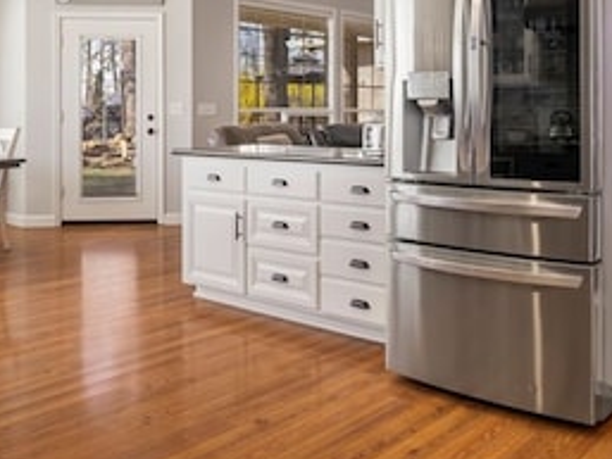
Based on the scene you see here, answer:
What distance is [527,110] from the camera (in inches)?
103

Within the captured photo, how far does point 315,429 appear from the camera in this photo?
271 centimetres

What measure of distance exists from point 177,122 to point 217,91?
20.7 inches

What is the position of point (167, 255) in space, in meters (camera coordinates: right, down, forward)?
(-1.05, 0.17, 5.99)

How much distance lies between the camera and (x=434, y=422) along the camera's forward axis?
8.98 feet

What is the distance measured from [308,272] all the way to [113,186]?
4.38 m

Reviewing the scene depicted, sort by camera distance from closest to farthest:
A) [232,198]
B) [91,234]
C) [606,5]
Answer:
[606,5] → [232,198] → [91,234]

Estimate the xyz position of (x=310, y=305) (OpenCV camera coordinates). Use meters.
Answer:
(0.04, 0.37, 3.87)

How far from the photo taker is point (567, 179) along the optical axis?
2.52m

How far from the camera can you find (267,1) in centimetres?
792

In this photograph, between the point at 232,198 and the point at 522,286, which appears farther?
the point at 232,198

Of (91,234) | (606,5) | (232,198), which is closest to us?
(606,5)

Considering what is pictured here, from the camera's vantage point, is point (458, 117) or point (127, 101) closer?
point (458, 117)

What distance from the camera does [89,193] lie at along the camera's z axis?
7.72 metres

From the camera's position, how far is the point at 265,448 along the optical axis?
8.46ft

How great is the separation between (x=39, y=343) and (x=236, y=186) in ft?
4.01

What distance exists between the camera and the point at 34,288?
4977 millimetres

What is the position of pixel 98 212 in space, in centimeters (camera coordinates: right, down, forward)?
(-204, -21, 772)

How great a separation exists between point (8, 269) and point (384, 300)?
3.22 meters

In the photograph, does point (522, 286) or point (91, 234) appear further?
point (91, 234)

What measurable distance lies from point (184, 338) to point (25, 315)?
110 cm

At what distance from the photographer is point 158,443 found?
2647 mm

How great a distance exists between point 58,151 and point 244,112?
187 centimetres
